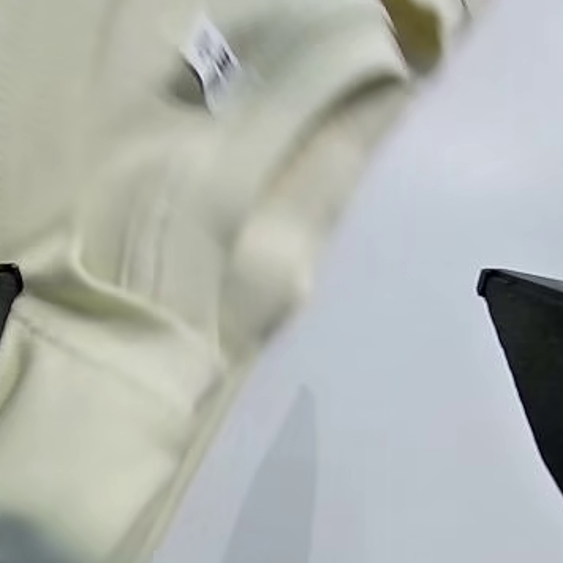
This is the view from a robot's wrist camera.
what length is the small white printed label
Answer: 1.8 centimeters.
distance camera the small white printed label
Answer: 12.1 centimeters.
